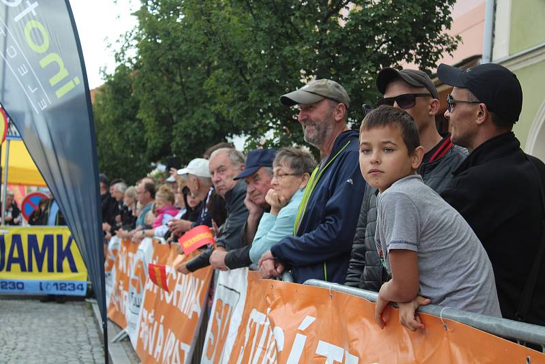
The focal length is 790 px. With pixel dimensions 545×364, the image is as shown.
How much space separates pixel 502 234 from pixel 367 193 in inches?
46.7

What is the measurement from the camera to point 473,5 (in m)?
14.5

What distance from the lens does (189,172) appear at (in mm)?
8094

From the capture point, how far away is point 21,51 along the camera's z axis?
14.6 ft

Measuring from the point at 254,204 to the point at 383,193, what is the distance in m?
3.08

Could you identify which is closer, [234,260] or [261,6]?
[234,260]

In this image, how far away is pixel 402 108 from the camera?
3.99 m

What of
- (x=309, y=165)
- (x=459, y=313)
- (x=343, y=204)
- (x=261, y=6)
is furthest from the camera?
(x=261, y=6)

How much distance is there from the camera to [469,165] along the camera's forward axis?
3090 millimetres

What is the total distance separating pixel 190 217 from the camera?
8.80 metres

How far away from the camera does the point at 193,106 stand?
61.8 ft

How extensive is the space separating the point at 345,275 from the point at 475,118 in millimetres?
1542

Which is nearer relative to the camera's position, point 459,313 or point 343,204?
point 459,313

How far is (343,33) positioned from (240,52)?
1.78 meters

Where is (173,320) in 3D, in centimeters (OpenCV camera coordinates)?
(-89, 124, 705)

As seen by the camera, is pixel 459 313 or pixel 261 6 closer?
pixel 459 313

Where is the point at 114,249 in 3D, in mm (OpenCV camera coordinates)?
(-2692, 1157, 13477)

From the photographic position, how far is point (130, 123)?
79.6ft

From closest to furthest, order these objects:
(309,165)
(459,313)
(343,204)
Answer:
(459,313) < (343,204) < (309,165)

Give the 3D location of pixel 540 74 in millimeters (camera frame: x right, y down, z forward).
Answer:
(3832, -1534, 11289)

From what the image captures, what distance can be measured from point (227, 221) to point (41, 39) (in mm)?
2336

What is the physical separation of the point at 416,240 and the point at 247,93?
8.40 metres

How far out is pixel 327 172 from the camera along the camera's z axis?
453 cm
